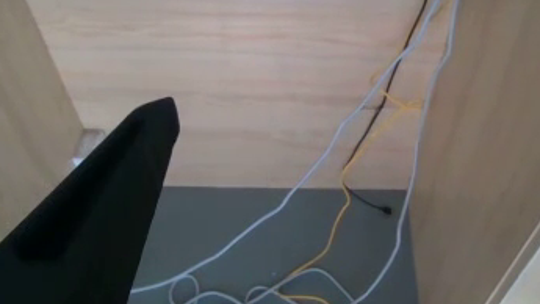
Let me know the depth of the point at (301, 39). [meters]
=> 1.007 m or so.
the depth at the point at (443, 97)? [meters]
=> Roughly 0.977 m.
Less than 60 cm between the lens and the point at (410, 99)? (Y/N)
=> N
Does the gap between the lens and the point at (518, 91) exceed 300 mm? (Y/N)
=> Y
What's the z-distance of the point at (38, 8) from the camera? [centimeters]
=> Somewhere near 101.6 cm.
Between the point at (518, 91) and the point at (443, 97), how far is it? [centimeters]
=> 35.2 cm or so.
